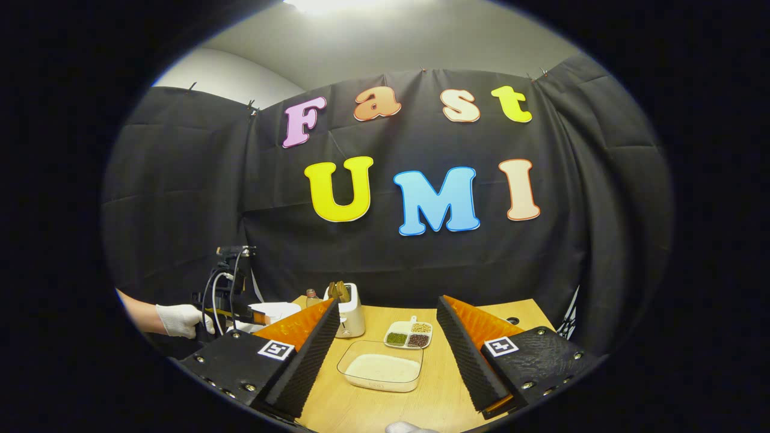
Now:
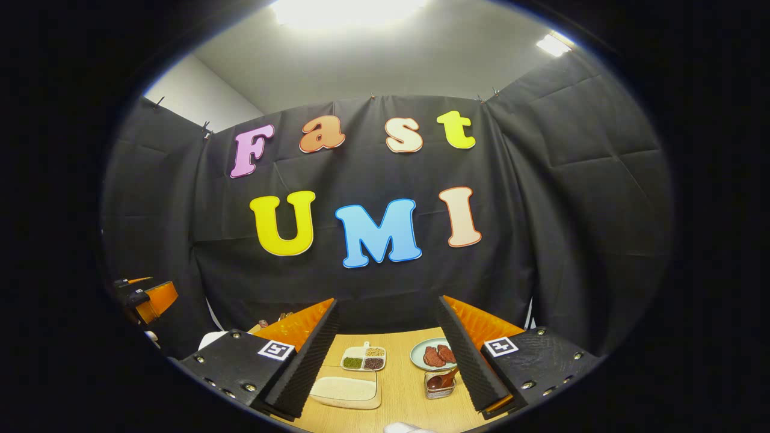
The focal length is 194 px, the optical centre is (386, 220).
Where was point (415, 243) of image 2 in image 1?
[474, 213]
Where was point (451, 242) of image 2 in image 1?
[510, 214]
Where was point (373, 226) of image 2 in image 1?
[432, 193]
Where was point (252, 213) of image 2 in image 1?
[307, 180]
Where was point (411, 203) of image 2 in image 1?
[471, 171]
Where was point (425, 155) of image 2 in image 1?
[483, 126]
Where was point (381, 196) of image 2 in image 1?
[441, 163]
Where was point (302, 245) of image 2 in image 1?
[358, 211]
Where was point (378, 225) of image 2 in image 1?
[437, 192]
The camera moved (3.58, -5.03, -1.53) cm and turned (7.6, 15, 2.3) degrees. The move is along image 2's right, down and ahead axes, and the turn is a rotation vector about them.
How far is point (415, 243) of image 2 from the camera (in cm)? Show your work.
In image 1: (474, 213)
Lens distortion: small
Without the rotation = (474, 213) rotated by (-7.6, -15, -2.3) degrees = (418, 236)
Parallax in y = 236 - 243 = -7 px, too small to triangulate
Depth: about 82.4 cm
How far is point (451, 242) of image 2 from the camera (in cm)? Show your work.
In image 1: (510, 214)
Lens distortion: too large to triangulate
Depth: about 81.9 cm
